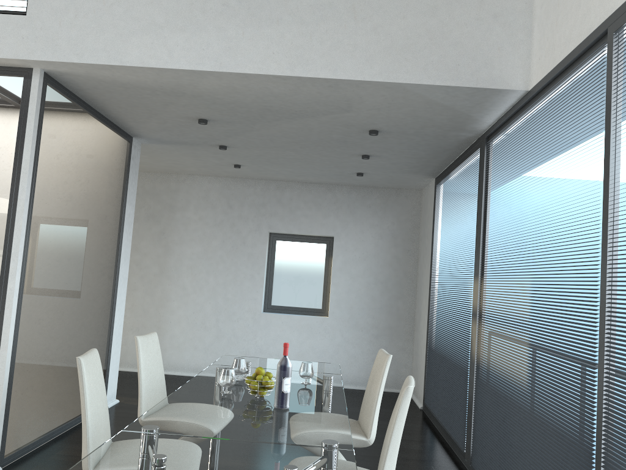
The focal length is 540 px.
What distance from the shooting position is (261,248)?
7.35 m

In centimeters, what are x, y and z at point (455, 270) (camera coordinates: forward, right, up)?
(514, 135, -34)

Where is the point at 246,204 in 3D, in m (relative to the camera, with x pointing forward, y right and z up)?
(7.41, -0.91, 0.41)

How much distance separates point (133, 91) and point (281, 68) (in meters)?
1.26

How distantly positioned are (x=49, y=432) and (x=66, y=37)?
2.95 metres

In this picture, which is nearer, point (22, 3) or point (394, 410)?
point (394, 410)

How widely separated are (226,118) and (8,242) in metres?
1.93

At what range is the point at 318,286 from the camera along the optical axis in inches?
295

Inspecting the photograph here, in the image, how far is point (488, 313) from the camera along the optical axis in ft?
13.1

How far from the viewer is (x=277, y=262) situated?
24.8 feet

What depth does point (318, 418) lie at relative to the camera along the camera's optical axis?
259cm

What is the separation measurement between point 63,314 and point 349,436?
2.92 metres

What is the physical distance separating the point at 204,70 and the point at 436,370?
378 centimetres

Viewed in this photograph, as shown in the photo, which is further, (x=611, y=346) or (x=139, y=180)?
(x=139, y=180)

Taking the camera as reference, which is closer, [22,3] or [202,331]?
[22,3]

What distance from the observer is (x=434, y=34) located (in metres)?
3.53

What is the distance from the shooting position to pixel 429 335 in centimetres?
611

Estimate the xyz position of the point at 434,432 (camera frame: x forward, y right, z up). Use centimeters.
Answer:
(529, 118, -192)

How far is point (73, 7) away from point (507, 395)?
3818 millimetres

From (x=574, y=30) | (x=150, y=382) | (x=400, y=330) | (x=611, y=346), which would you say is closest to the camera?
(x=611, y=346)

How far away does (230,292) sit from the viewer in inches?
288

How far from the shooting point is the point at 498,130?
13.7 feet

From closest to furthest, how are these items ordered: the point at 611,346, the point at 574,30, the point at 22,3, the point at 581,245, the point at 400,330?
1. the point at 611,346
2. the point at 581,245
3. the point at 574,30
4. the point at 22,3
5. the point at 400,330
